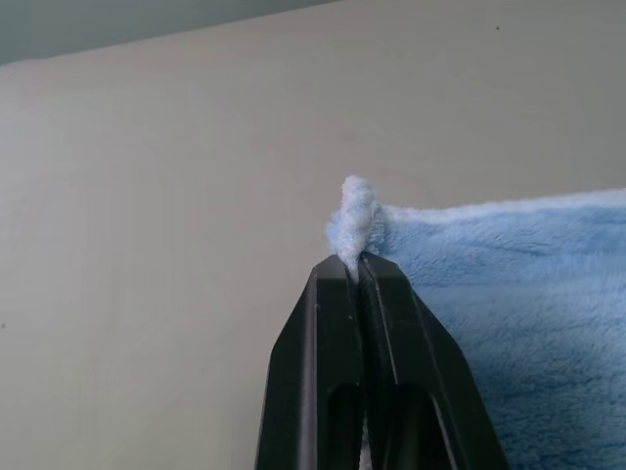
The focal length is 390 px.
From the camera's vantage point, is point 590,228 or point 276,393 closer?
point 276,393

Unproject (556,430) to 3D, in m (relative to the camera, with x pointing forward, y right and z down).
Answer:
(0.083, 0.053, 0.042)

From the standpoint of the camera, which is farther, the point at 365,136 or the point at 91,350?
the point at 365,136

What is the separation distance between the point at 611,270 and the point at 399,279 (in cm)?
6.8

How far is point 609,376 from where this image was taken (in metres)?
0.088

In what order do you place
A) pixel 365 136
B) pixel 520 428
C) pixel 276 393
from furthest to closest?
pixel 365 136 → pixel 520 428 → pixel 276 393

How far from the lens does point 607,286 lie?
10.1 cm

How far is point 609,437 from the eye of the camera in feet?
0.267

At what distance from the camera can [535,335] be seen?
0.096 metres

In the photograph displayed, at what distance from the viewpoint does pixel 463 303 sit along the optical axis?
0.105m

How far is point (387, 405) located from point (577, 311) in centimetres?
6.7

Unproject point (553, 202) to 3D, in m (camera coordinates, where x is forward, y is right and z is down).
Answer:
(0.113, 0.071, -0.010)

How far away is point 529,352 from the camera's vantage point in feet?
0.308

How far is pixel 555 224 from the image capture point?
0.354 feet

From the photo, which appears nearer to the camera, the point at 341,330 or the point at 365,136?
the point at 341,330

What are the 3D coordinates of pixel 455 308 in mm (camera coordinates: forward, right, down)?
(104, 38, 20)

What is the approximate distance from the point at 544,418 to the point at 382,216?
6.1 centimetres

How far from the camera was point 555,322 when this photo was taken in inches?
3.84

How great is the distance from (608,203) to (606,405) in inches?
2.21

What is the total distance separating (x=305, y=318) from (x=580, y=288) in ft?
0.259

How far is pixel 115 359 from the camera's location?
0.152 m

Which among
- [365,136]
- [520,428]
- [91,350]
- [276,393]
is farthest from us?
[365,136]

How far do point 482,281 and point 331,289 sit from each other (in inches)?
2.13
